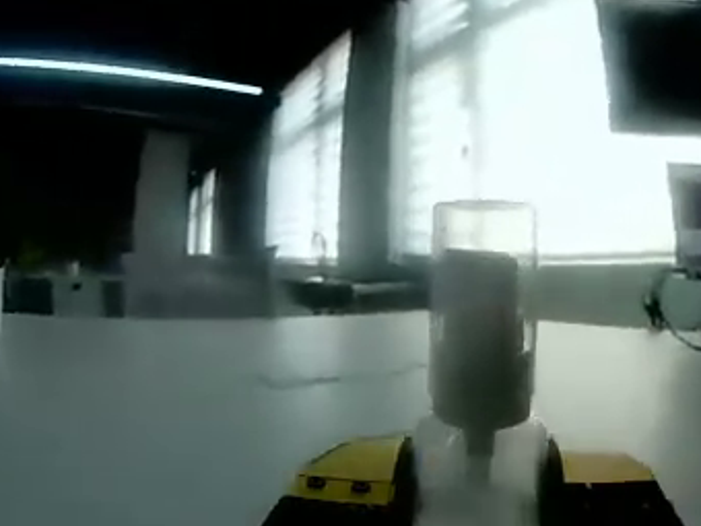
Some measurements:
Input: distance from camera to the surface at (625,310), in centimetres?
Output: 120.8 centimetres
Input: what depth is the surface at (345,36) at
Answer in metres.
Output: 3.132 metres
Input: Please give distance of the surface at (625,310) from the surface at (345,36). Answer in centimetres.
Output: 289.6 centimetres
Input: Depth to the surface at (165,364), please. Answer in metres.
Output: 0.572 metres
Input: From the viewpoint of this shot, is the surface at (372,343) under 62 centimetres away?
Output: no
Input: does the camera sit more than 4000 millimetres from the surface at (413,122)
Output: no
